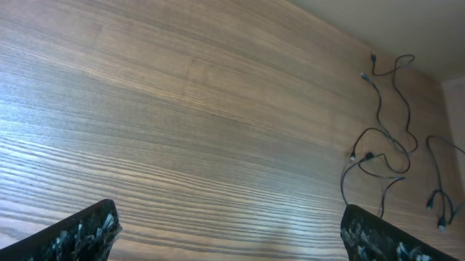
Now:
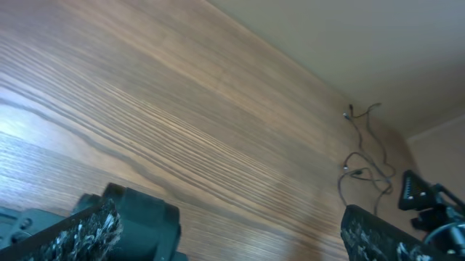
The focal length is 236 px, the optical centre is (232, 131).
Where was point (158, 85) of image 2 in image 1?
[98, 119]
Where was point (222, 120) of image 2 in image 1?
[192, 142]
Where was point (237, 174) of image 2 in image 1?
[212, 211]
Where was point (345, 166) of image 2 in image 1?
[352, 154]
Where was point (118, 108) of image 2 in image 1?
[48, 174]
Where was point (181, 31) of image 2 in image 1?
[123, 10]
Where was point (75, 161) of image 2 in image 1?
out of view
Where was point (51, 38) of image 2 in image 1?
out of view
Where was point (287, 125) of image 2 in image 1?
[281, 119]
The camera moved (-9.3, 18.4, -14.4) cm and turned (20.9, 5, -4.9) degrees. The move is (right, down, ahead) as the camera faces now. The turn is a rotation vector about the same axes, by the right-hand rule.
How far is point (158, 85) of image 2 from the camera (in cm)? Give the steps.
Match in image 1: (98, 119)
Lens distortion: small
Without the rotation = (98, 119) rotated by (-20.9, -5, 4.9) degrees = (61, 196)
Disparity in y = 196 - 85 = 111 px
Pixels from centre = 196 - 131 = 65 px
Depth = (focal length * move down - pixels from centre * move ahead) / disparity = (236 * 18.4 - 65 * (-14.4)) / 111 = (4342.4 - (-936)) / 111 = 5278.4 / 111 = 47.6 cm
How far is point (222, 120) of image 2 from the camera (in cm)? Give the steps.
Match in image 1: (192, 142)
Lens distortion: small
Without the rotation = (192, 142) rotated by (-20.9, -5, 4.9) degrees = (161, 230)
Disparity in y = 230 - 120 = 110 px
Pixels from centre = 230 - 131 = 99 px
Depth = (focal length * move down - pixels from centre * move ahead) / disparity = (236 * 18.4 - 99 * (-14.4)) / 110 = (4342.4 - (-1425.6)) / 110 = 5768 / 110 = 52.4 cm
